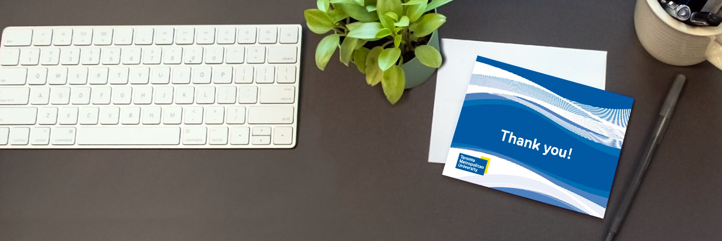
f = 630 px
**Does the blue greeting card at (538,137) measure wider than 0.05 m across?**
yes

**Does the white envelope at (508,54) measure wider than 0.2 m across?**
no

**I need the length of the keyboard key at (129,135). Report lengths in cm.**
10.0 cm

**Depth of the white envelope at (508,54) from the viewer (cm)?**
49.3 cm

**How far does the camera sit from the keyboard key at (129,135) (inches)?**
19.3 in

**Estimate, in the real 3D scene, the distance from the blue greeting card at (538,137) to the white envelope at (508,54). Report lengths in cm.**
7.1 cm

